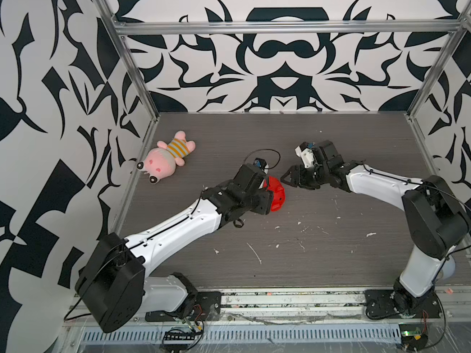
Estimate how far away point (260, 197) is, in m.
0.744
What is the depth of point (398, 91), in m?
1.197
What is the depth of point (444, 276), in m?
0.745
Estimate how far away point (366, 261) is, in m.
0.836
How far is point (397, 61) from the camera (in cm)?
108.4
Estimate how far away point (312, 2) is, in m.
0.899
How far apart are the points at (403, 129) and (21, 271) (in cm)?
134.4
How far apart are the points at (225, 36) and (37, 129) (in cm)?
62.2
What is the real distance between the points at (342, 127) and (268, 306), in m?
0.770
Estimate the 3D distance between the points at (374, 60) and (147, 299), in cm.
105.2
